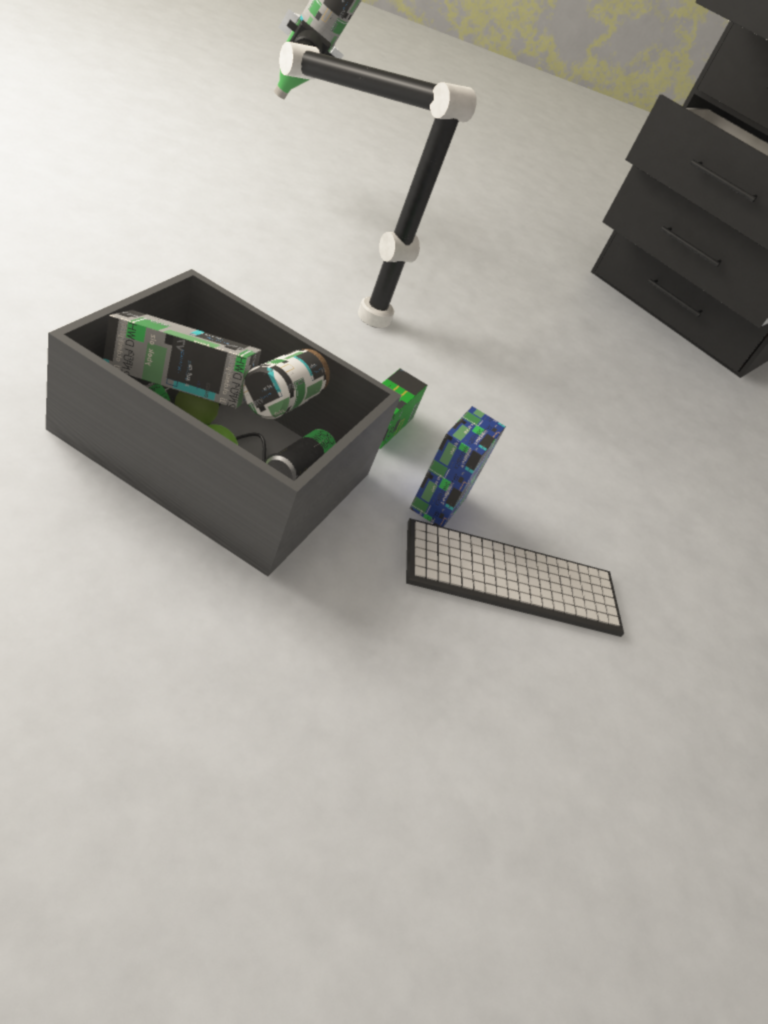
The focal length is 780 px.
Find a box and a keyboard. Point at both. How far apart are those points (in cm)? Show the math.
Box: pixel (179, 357), depth: about 107.5 cm
Keyboard: pixel (511, 577), depth: about 120.9 cm
Gap in the image plane: about 57.7 cm
Depth gap = 120.9 - 107.5 = 13.4 cm
Straight-line distance = sqrt(gap in the image plane^2 + depth gap^2) = sqrt(57.7^2 + 13.4^2) = 59.2 cm
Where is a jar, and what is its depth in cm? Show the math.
Location: (285, 383)
Edge pixels: (275, 359), (298, 405)
Apparent span = sqrt((298 - 275)^2 + (405 - 359)^2) = 51 px
Physical span: about 7.0 cm
Depth = focal length * physical span / apparent span = 780 * 7.0 / 51 = 107.1 cm
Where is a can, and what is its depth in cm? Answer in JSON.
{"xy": [302, 453], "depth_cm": 112.8}
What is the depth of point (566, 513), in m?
1.40
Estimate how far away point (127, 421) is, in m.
1.04
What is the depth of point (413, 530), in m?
1.22
